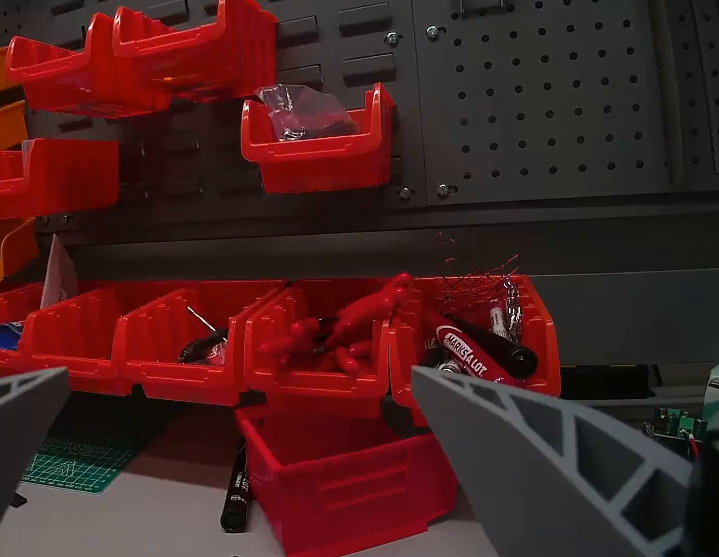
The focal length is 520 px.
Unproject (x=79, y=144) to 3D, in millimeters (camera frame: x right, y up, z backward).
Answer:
(-288, 139, -479)

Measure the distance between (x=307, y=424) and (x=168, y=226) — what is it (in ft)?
0.95

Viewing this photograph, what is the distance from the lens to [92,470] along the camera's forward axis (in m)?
0.44

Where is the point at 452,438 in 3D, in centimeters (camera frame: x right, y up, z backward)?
(1.8, -3.0, -10.2)

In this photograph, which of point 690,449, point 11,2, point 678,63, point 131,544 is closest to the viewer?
point 131,544

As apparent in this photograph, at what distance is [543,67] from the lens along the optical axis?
47.5 cm

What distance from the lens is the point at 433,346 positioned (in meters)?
0.40

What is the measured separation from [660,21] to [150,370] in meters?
0.53

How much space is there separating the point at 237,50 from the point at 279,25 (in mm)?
137

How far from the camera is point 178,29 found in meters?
0.52

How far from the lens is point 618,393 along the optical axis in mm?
570

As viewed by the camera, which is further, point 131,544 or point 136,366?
point 136,366

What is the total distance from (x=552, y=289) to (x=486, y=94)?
18.7 centimetres

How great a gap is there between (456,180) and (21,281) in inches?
21.13

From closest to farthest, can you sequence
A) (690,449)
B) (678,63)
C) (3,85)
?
(690,449) < (678,63) < (3,85)

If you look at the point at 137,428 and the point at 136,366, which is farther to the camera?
the point at 137,428

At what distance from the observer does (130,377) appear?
1.275 ft

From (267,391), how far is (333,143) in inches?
7.24

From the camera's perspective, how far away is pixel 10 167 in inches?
18.50

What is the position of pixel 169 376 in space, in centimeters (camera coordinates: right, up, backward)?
(-14.4, -7.9, -38.5)

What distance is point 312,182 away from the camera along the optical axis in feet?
1.25

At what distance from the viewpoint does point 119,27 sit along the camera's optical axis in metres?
0.37

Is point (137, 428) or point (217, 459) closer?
point (217, 459)
